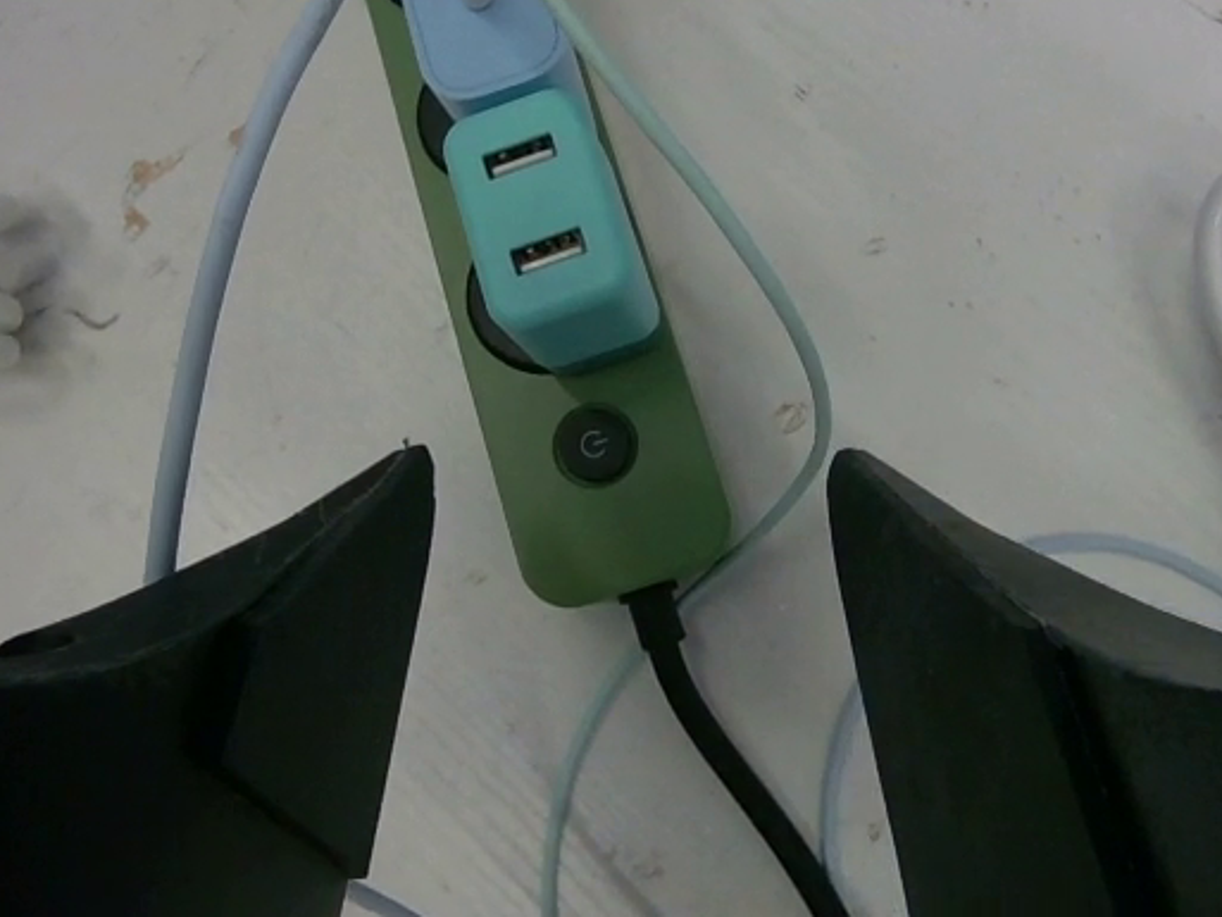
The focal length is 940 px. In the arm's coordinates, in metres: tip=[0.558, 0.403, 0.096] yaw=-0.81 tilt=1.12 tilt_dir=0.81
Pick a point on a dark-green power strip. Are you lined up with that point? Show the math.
Dark-green power strip: at (589, 541)
Spot straight below the gripper: (654, 500)
Offset right in the picture: about -0.014 m
Offset up in the picture: about -0.009 m
Picture right, in the arm's axes = (cos(yaw), sin(yaw)) = (cos(-0.81), sin(-0.81)) = (0.689, -0.724)
Picture up, in the arm's axes = (-sin(yaw), cos(yaw)) = (0.724, 0.689)
Move = offset right * picture right + offset up * picture up = -0.014 * (0.689, -0.724) + (-0.009) * (0.724, 0.689) = (-0.016, 0.004) m
New position = tip + move = (0.558, 0.403) + (-0.016, 0.004) = (0.542, 0.407) m
Length of the move = sqrt((-0.016)^2 + 0.004^2) = 0.016 m
Lined up (within 0.02 m)? 0.016 < 0.02, so yes
